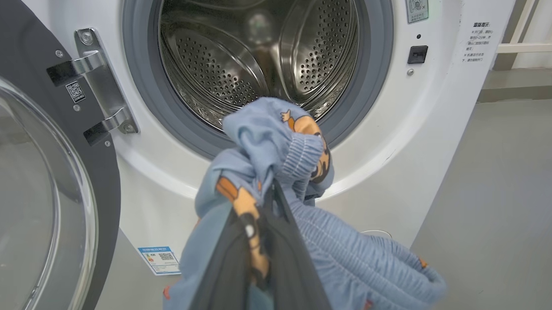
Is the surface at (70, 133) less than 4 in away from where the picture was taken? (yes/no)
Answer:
No
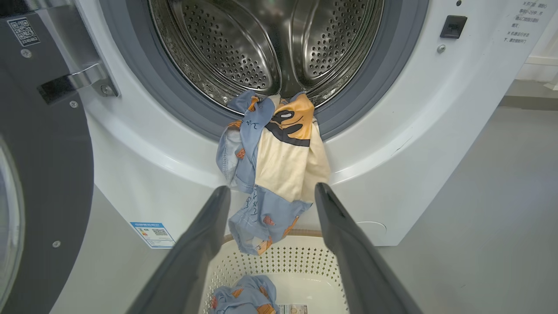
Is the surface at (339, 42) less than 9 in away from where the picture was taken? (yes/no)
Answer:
No
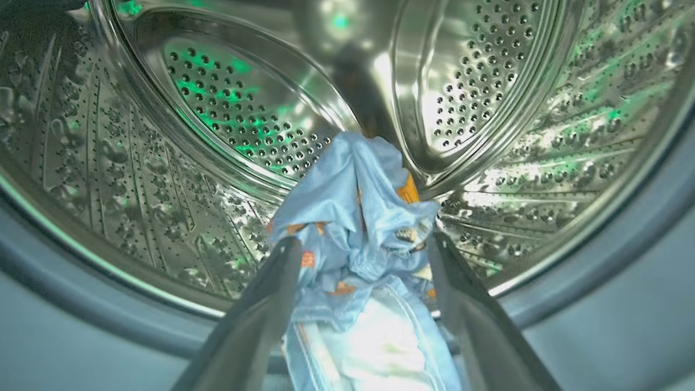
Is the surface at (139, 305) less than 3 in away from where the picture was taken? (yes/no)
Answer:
No
